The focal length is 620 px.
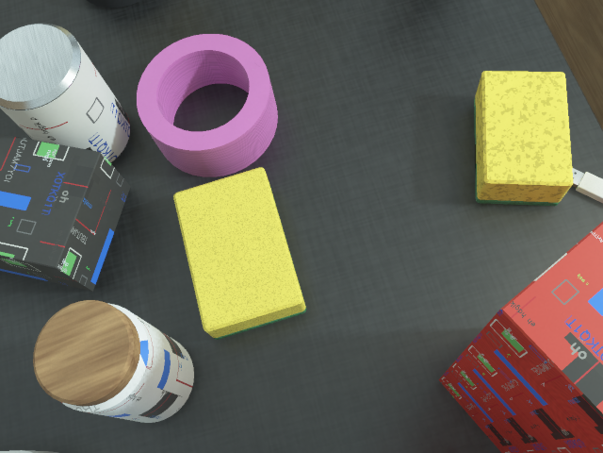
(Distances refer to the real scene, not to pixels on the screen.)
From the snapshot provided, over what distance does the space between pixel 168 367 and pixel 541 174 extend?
295 millimetres

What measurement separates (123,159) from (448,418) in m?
0.336

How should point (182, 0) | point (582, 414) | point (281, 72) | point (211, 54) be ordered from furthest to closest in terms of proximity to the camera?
point (182, 0), point (281, 72), point (211, 54), point (582, 414)

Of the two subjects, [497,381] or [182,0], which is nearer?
[497,381]

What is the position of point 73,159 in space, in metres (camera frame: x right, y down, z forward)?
(-0.171, -0.050, 0.468)

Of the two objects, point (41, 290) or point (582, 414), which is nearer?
point (582, 414)

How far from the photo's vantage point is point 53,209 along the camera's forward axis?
0.455m

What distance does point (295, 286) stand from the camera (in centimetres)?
44.8

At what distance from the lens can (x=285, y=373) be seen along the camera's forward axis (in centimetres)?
46.0

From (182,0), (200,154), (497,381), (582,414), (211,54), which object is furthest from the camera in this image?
(182,0)

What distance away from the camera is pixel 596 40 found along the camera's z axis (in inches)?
41.76

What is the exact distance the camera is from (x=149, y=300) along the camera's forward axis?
0.490 m

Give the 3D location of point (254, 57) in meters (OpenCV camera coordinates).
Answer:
(-0.038, -0.137, 0.504)

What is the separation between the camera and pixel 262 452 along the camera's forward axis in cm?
44.2

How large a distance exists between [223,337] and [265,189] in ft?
0.383

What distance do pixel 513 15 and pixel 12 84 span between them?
417 mm

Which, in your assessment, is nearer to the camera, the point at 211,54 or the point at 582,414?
the point at 582,414

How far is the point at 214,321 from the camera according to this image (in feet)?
1.458

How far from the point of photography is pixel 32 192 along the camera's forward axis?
461mm

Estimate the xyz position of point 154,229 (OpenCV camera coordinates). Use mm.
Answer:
(-120, 3, 511)

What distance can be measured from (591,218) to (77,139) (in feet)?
1.319

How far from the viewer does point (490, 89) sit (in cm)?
48.1

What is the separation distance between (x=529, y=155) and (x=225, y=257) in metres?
0.237
